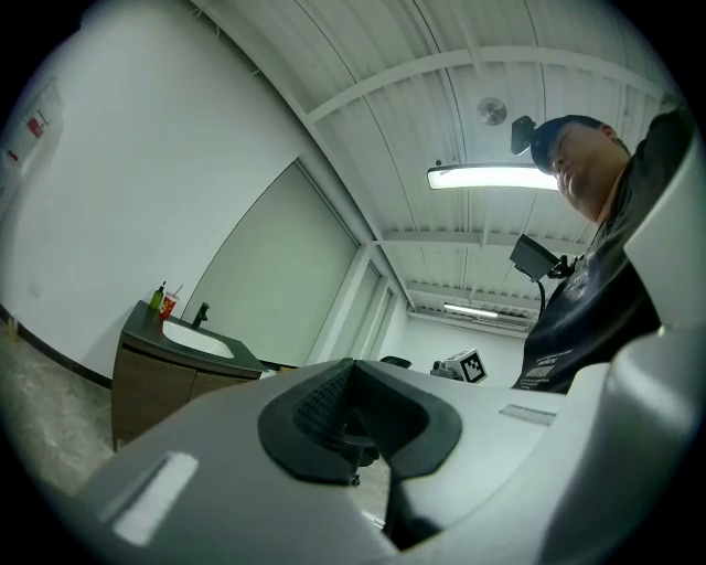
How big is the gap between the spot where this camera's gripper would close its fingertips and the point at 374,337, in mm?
3628

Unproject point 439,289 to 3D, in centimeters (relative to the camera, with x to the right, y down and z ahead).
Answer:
(191.2, 18.4, 329.1)

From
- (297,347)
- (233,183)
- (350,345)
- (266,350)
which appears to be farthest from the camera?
(350,345)

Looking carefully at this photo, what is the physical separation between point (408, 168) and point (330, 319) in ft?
6.600

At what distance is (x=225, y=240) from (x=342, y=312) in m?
1.622

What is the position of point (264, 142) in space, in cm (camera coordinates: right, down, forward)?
(-72.0, -116.3, 106.1)

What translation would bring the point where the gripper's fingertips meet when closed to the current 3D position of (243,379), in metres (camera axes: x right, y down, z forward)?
(-0.606, 0.498, 0.648)

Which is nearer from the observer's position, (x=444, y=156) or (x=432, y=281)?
(x=444, y=156)

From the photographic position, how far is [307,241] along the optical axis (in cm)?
179.3

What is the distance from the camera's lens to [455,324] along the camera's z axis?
3.862m

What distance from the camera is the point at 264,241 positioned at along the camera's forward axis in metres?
1.399

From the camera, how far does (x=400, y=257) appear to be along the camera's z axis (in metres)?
2.984

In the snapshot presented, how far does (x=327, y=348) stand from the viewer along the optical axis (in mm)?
2055

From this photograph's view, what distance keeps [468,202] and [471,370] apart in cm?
190.6

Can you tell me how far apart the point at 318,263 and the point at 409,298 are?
291.3 cm

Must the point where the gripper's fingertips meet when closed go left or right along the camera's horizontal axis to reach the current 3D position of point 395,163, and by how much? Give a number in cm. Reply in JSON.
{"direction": "right", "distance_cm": 46.0}

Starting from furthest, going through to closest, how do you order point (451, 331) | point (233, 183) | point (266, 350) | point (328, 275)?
point (451, 331) → point (328, 275) → point (266, 350) → point (233, 183)

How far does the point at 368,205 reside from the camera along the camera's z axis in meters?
2.061

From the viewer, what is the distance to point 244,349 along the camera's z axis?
3.374 ft

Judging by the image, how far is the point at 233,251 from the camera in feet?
3.901

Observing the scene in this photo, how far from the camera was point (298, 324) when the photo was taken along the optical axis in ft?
6.022

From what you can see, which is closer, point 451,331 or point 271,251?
point 271,251

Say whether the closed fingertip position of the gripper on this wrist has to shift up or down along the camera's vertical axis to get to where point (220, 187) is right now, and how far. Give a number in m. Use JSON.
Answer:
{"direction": "up", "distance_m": 0.720}

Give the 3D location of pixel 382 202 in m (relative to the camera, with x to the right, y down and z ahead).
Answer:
(0.420, -1.028, 2.027)

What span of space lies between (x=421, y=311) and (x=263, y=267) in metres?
4.363

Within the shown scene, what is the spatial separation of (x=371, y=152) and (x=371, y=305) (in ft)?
8.065

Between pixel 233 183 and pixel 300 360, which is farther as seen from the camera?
pixel 300 360
